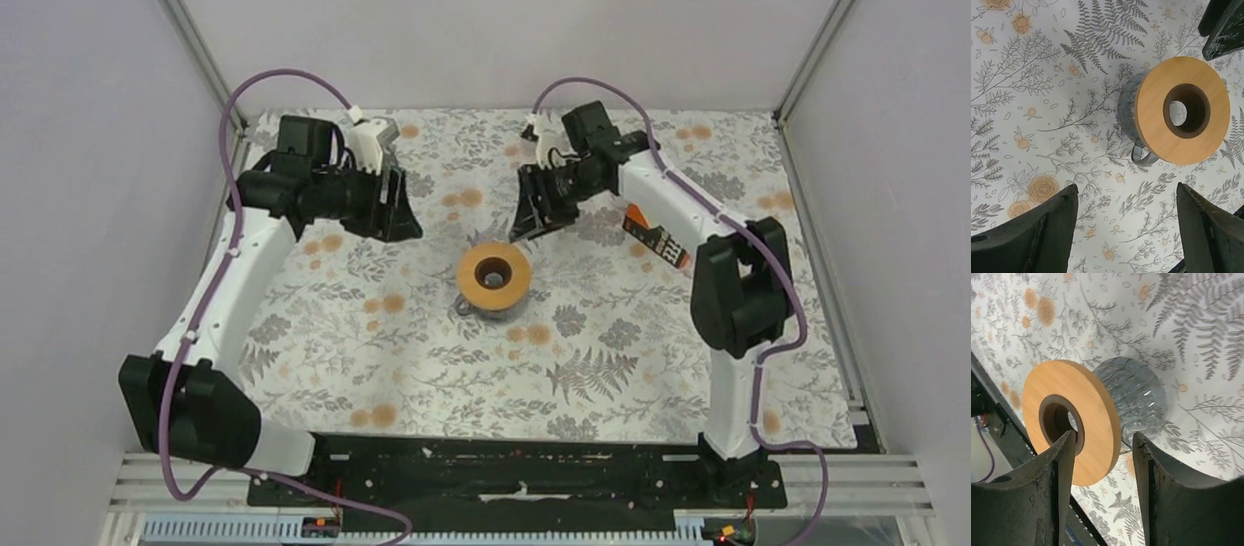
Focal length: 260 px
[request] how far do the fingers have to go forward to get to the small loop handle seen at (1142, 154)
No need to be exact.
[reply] 172 mm
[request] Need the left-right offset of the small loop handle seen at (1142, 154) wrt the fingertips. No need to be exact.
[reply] 22 mm right
